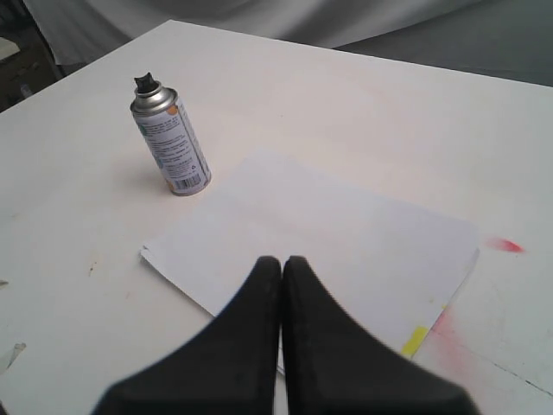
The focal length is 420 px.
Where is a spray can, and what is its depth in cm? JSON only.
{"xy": [158, 111], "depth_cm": 48.2}
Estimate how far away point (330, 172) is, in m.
0.552
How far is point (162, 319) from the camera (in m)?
0.441
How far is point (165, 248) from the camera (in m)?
0.511
